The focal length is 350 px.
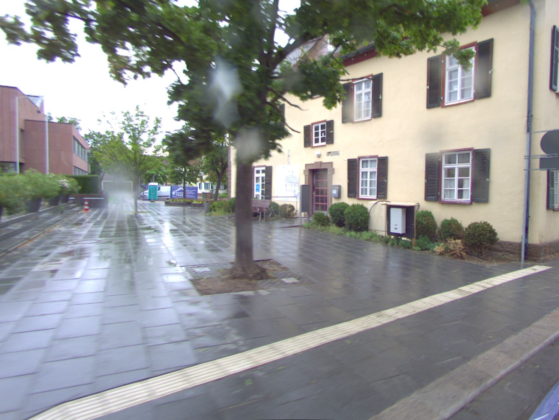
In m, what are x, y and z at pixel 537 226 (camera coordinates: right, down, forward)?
(6.68, 0.43, 8.72)

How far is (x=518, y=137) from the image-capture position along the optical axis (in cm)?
896

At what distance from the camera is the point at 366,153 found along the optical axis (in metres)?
13.2

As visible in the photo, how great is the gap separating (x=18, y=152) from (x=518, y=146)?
39.6 metres

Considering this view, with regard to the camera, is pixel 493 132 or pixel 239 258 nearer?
pixel 239 258

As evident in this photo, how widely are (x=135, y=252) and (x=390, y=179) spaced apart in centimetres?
868

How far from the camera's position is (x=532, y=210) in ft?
28.5

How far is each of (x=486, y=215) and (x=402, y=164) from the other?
3.25 m

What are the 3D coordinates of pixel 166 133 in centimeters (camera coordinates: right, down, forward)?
(-169, -111, 527)

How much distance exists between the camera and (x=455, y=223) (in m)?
9.61

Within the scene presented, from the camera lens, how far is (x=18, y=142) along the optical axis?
110 ft

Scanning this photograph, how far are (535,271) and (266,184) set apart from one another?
1334 centimetres

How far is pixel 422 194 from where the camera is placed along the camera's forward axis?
37.3 ft

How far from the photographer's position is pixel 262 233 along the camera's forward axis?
37.6 feet

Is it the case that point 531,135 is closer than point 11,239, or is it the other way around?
point 531,135

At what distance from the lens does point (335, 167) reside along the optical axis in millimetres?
14617

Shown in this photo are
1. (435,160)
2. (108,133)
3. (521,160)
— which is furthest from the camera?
(108,133)

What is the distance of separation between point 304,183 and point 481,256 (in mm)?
6753

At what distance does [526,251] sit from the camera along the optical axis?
27.7ft

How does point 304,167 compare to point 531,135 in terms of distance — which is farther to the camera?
point 304,167

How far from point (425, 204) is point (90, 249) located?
9.82 meters

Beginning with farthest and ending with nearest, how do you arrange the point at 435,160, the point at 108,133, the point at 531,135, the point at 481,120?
the point at 108,133
the point at 435,160
the point at 481,120
the point at 531,135

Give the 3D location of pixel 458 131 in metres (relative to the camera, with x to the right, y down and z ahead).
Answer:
(5.75, -2.43, 10.90)
